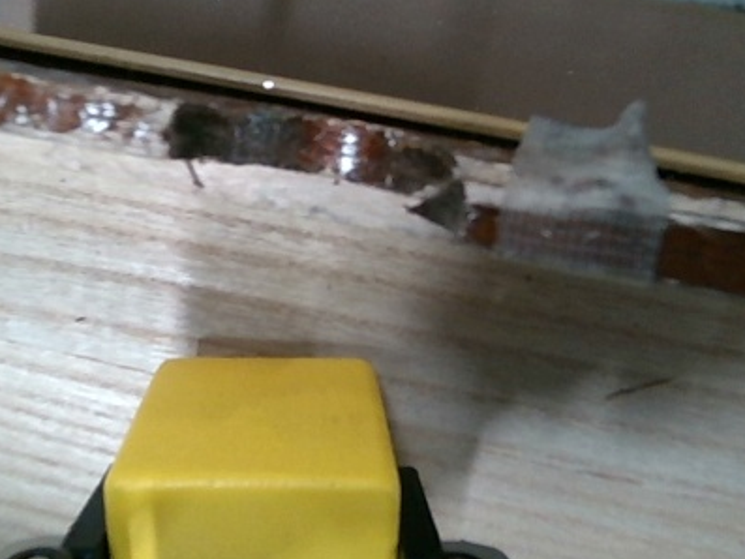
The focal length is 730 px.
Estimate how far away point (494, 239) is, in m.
0.096
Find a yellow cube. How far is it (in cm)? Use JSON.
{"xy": [250, 490], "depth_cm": 12.1}
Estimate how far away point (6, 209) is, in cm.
17.9
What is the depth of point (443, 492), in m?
0.183
